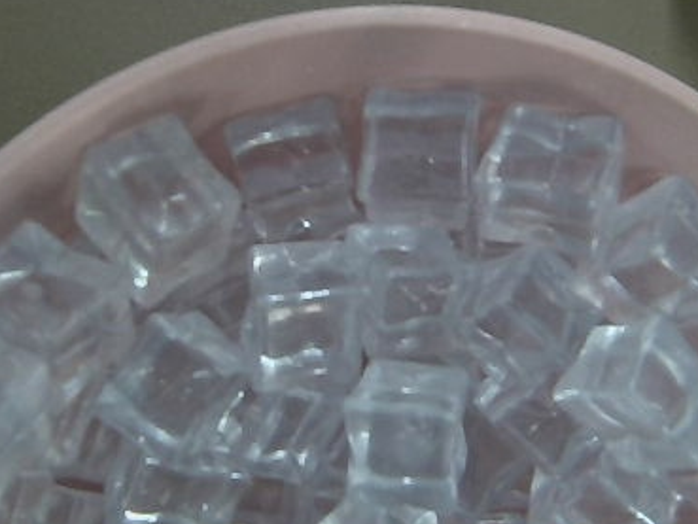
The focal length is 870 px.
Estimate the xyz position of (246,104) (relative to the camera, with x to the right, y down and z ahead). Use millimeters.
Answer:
(-18, -27, 150)

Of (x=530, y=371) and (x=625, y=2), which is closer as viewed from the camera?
(x=530, y=371)

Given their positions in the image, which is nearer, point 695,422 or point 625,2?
point 695,422

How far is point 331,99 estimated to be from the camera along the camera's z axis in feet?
0.506

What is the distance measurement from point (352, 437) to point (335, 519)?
1.8 centimetres

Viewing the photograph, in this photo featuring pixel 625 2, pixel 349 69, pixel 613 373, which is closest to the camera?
pixel 349 69

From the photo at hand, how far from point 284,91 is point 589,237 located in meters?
0.064

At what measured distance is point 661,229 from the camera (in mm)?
165

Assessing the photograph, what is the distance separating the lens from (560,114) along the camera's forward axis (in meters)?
0.156

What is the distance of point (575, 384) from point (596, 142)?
0.168ft

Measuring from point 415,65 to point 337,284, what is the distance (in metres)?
0.045

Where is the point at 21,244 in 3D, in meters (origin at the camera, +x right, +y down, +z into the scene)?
(-0.054, -0.003, 0.142)

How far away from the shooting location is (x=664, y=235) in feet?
0.542

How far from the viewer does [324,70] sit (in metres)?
0.149

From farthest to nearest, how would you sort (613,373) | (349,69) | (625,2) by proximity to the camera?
(625,2) → (613,373) → (349,69)

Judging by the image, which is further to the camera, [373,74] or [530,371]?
[530,371]

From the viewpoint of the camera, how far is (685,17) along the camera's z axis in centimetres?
26.4

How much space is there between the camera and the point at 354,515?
0.189 m

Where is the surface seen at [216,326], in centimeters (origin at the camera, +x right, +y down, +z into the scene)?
(-2.5, 1.2, 16.8)

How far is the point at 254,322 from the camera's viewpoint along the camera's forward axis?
17.0 cm

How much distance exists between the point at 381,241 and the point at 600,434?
2.44 inches

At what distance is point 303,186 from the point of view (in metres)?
0.162
